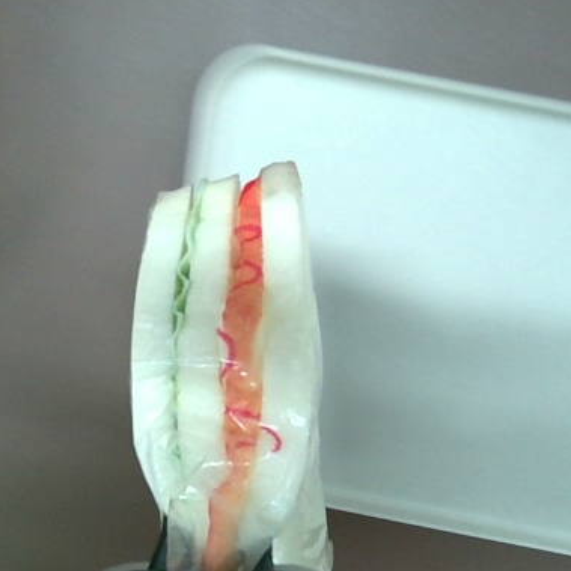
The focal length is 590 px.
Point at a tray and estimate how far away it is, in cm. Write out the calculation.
Pixel: (503, 299)
Edge pixels: (428, 527), (509, 93)
Span in pixels = sqrt((509 - 428)**2 + (527 - 93)**2) = 441 px
Actual span ~ 27.1 cm
Distance from the camera = focal length * actual span / span in pixels = 590 * 27.1 / 441 = 36.3 cm
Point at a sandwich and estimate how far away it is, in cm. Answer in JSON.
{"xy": [229, 390], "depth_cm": 14.1}
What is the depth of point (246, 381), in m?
0.142
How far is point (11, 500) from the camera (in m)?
0.422
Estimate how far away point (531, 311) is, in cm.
34.5
